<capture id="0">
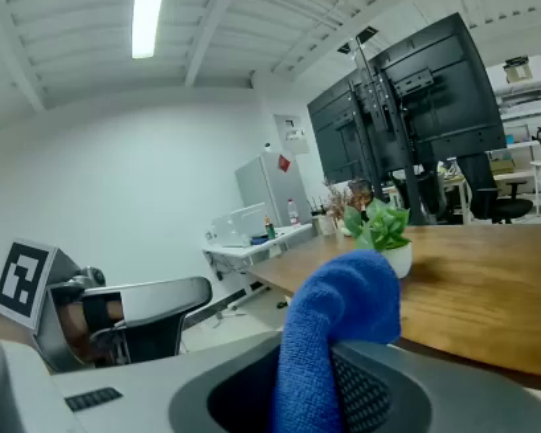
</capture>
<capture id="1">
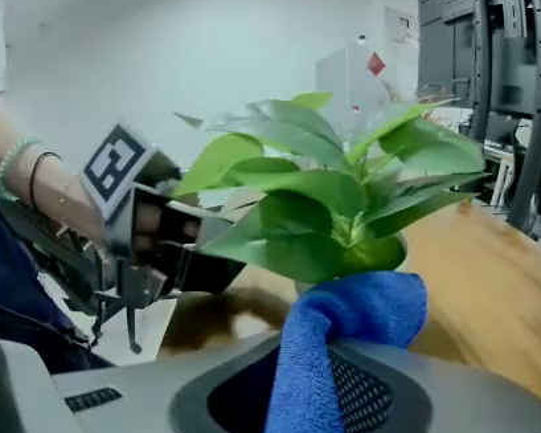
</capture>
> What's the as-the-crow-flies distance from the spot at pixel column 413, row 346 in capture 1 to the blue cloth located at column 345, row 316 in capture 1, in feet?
0.3ft
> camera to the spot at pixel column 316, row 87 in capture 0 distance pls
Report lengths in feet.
9.8ft
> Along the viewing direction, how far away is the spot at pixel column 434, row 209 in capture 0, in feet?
5.2ft
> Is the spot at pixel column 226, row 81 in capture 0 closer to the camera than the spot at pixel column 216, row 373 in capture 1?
Nope
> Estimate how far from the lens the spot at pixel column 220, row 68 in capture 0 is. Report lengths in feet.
7.6ft
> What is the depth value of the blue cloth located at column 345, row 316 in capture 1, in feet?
0.3ft
